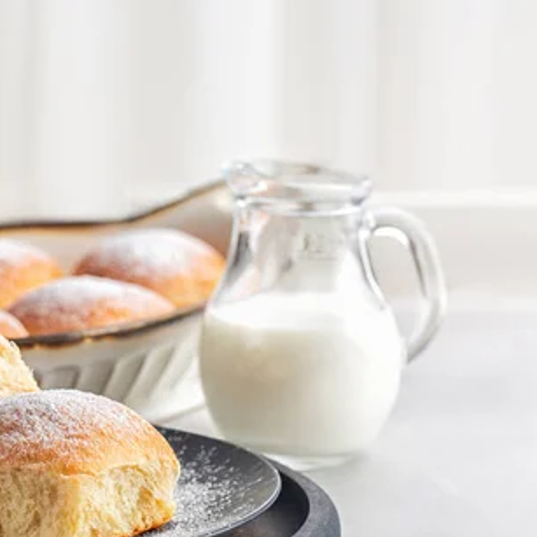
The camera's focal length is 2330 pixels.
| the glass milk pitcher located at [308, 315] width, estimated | 10 centimeters |
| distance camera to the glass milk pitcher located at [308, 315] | 105 centimeters |
